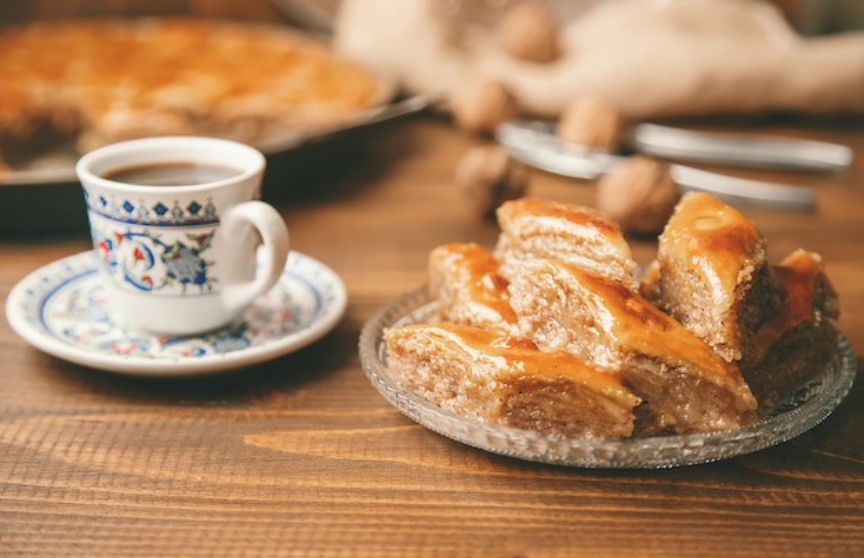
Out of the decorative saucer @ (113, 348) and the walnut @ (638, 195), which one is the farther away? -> the walnut
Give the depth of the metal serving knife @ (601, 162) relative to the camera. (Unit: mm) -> 783 millimeters
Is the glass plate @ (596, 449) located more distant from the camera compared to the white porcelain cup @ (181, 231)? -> no
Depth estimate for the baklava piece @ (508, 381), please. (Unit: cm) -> 45.9 centimeters
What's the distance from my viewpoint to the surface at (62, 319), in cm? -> 55.9 centimeters
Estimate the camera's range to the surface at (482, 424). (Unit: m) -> 0.463 meters
